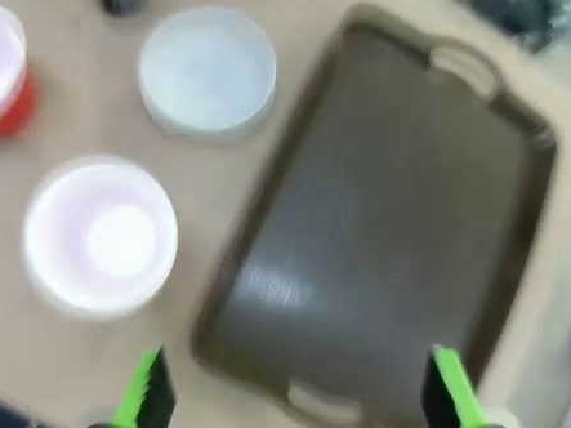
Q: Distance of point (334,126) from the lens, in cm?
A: 43.5 centimetres
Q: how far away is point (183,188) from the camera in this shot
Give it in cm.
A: 40.3 centimetres
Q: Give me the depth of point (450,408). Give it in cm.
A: 10.6 centimetres
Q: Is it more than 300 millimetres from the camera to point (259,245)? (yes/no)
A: yes
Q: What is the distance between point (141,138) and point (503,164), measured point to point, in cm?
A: 37.5 centimetres
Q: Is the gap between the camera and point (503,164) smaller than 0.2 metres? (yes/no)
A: no
